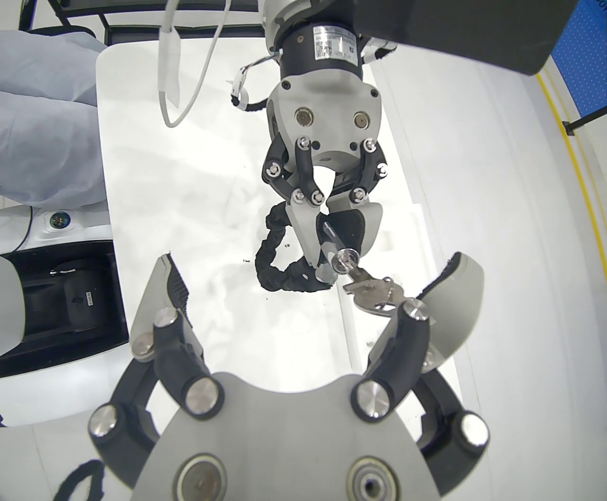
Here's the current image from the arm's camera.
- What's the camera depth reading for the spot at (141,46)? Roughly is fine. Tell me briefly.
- 0.42 m.
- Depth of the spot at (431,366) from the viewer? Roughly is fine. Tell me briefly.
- The depth is 0.08 m.
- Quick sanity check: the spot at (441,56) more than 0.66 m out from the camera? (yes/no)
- Yes.
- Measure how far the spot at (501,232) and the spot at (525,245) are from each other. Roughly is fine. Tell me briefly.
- Estimated: 0.26 m.
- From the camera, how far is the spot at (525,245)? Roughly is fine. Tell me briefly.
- 1.44 m from the camera.
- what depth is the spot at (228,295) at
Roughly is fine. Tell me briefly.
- It's 0.40 m away.
